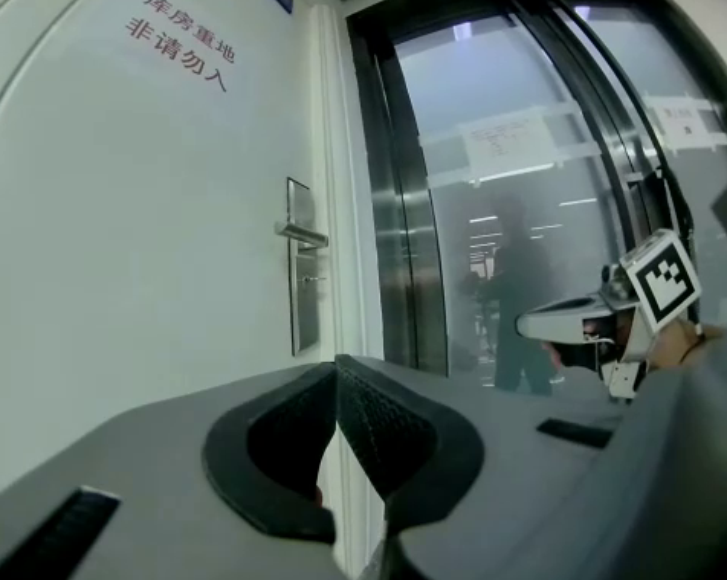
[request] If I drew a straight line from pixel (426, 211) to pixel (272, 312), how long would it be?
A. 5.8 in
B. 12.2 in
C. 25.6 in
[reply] C. 25.6 in
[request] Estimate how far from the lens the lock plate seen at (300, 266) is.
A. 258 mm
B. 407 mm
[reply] B. 407 mm
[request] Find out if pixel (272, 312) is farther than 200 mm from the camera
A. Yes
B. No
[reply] A. Yes
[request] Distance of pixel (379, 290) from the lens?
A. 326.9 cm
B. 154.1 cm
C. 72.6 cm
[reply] C. 72.6 cm
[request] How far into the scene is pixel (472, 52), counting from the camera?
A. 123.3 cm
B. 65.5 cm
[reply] B. 65.5 cm
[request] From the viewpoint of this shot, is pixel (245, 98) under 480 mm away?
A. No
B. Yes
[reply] B. Yes
